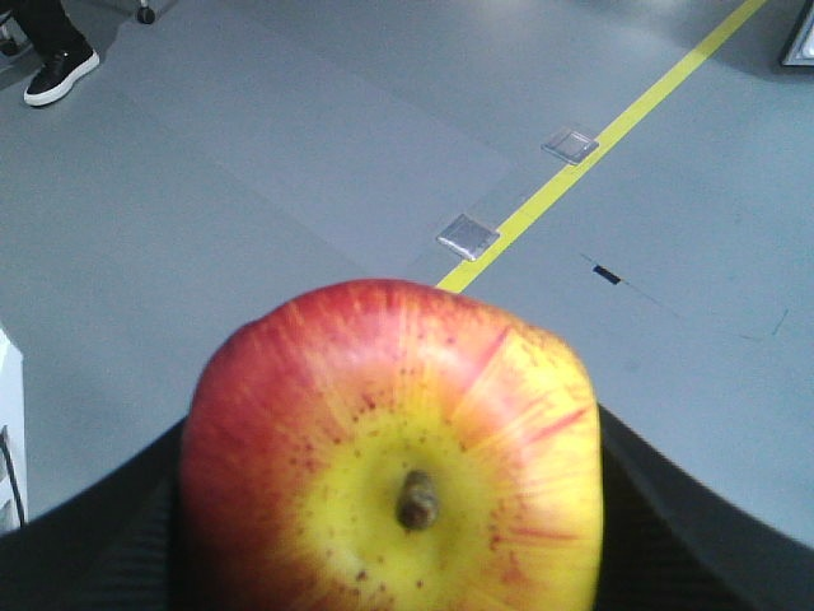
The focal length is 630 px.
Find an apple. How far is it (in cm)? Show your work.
Pixel: (391, 444)
Opposite edges: (182, 444), (599, 444)
Apparent size = 599 - 182 = 417 px
Real size ≈ 6.5 cm
Depth = focal length × real size / apparent size = 630 × 6.5 / 417 = 9.8 cm
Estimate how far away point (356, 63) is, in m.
2.050
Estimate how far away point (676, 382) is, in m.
1.320
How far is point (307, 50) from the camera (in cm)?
209.7
